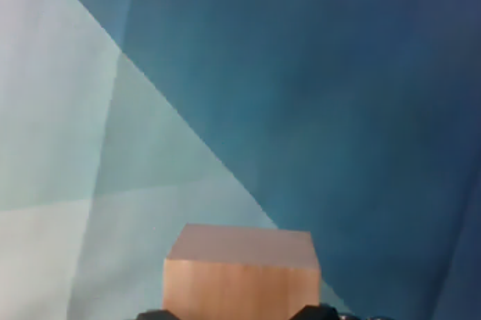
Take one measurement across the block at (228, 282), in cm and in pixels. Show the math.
Physical size ≈ 4.2 cm
Edges: (163, 280), (320, 287)
Size in pixels = √((320 - 163)² + (287 - 280)²) = 157 px
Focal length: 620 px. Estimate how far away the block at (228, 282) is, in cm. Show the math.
Distance = focal length · physical size / size in pixels = 620 · 4.2 / 157 = 16.6 cm
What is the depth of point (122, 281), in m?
0.384
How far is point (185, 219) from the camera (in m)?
0.372
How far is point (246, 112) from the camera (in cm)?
35.7
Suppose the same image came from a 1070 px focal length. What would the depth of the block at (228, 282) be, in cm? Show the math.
Distance = focal length · physical size / size in pixels = 1070 · 4.2 / 157 = 28.6 cm
